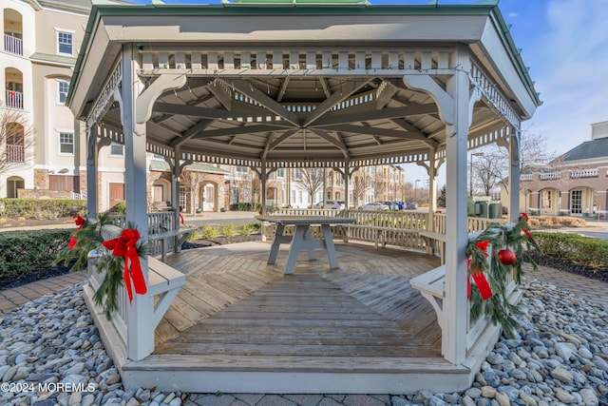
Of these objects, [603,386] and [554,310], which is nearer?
[603,386]

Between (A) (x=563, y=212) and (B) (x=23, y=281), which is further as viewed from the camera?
(A) (x=563, y=212)

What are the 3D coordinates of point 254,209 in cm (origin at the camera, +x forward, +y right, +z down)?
(2634, -463, 62)

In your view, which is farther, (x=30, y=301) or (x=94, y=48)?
(x=30, y=301)

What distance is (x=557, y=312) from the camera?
11.8ft

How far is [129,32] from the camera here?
219cm

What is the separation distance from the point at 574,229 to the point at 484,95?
17.1 m

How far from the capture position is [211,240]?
29.8ft

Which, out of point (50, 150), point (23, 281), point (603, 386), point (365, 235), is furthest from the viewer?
point (50, 150)

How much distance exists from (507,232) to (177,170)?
21.2 ft

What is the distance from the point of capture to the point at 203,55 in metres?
2.47

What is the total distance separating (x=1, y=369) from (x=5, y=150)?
14492 mm

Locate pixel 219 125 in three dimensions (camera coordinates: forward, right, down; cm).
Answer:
(671, -199, -184)

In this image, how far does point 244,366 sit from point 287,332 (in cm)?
65

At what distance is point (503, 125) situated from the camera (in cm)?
427

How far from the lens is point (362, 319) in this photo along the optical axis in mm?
2988

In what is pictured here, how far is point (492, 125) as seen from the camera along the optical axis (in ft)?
15.5

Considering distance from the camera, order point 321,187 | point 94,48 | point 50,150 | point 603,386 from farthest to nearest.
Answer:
point 321,187
point 50,150
point 94,48
point 603,386

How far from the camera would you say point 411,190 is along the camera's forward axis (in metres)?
57.4

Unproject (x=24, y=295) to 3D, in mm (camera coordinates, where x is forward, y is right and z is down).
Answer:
(4219, -4159, 1370)

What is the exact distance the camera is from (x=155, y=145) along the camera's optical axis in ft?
20.3

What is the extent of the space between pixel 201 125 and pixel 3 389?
16.0 feet

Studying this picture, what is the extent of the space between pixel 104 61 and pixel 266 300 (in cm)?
301
